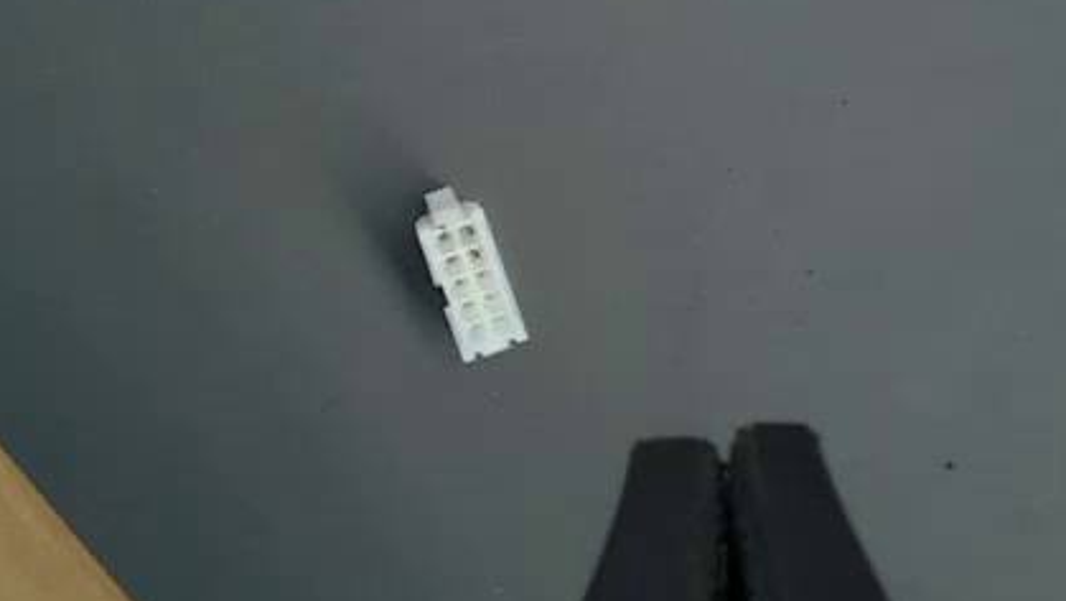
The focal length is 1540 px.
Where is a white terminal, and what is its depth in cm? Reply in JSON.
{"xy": [471, 271], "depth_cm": 26.6}
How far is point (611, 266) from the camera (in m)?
0.291
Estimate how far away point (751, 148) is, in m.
0.295
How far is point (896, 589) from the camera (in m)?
0.306
